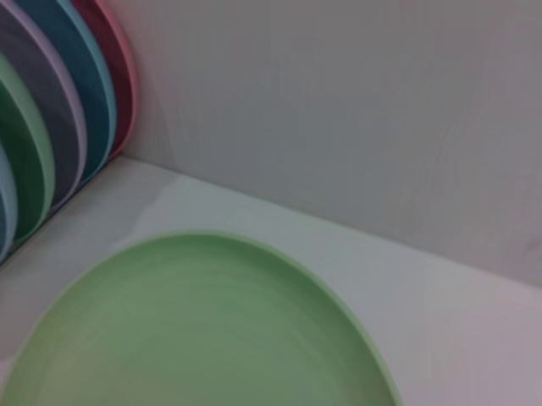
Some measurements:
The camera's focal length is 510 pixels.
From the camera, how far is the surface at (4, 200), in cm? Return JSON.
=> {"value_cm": 32.0}
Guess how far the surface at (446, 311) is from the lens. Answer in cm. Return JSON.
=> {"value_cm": 38.0}
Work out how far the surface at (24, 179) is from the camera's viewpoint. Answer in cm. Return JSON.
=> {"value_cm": 35.0}
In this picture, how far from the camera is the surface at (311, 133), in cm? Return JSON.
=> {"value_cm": 39.4}
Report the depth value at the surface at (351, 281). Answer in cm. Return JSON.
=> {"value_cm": 39.8}
